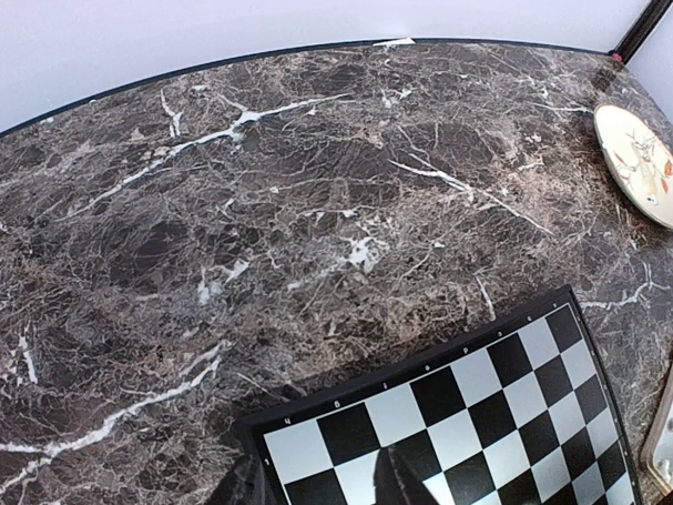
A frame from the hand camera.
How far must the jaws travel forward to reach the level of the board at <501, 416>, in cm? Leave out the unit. 10.2
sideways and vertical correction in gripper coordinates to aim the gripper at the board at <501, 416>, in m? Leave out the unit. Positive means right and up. (+0.127, -0.096)
